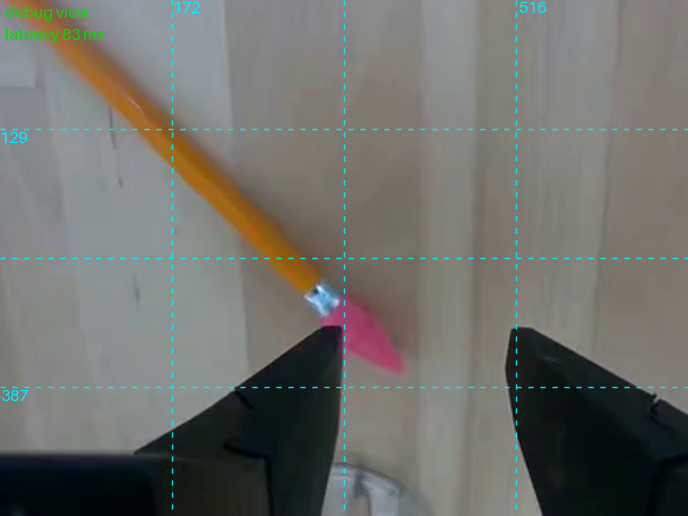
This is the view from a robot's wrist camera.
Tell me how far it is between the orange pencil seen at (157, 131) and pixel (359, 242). 57 mm.
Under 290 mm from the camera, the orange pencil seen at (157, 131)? Yep.
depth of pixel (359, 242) 142 mm.
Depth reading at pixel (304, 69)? 134 mm.
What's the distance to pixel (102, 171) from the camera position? 143 mm.
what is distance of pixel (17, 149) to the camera 144 mm.
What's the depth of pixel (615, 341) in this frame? 141 mm.
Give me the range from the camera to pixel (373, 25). 130 mm.
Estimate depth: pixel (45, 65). 139 mm.
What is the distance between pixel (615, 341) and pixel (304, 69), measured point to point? 108 mm.
